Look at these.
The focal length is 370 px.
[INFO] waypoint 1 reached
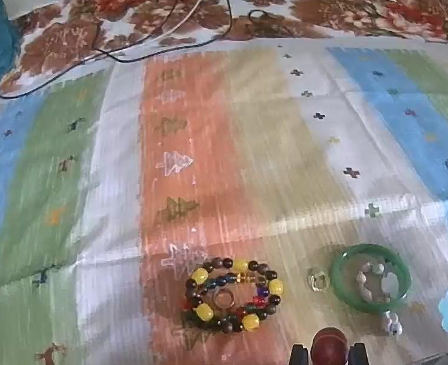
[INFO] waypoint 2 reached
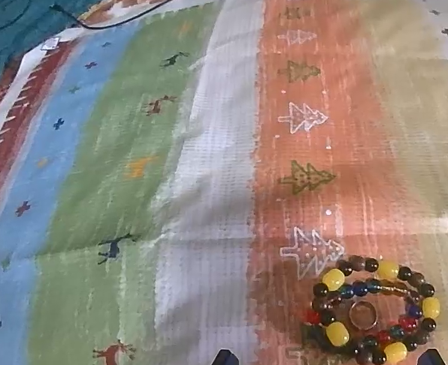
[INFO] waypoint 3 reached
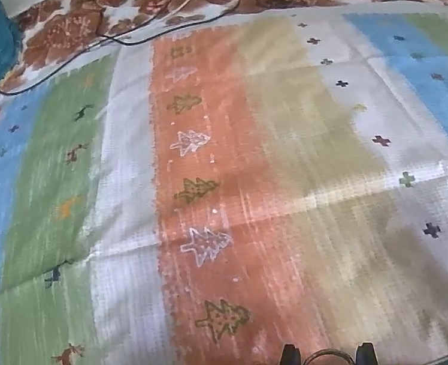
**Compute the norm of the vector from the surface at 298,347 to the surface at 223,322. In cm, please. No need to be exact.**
6

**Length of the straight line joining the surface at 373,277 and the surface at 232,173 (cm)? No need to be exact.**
17

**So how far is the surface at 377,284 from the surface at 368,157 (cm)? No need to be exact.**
14

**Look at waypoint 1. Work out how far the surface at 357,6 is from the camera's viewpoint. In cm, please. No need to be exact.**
76

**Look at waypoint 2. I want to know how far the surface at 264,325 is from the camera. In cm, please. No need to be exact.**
21

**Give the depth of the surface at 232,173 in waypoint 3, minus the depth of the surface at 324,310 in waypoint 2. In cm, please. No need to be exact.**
16

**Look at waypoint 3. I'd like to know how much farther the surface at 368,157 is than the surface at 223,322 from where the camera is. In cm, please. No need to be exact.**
8

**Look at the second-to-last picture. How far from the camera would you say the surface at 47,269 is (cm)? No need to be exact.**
28

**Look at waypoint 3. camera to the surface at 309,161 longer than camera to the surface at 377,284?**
yes

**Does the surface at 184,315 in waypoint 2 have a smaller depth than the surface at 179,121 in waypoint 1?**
yes

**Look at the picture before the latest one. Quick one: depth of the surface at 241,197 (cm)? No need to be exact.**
28

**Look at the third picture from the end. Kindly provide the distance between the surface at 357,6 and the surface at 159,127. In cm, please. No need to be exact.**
58

